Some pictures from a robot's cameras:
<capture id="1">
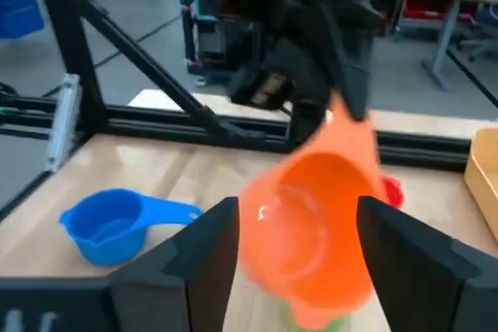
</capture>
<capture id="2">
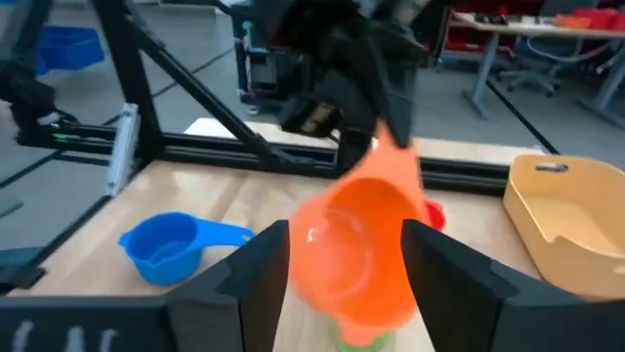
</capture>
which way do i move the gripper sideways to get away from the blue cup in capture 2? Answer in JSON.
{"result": "right"}

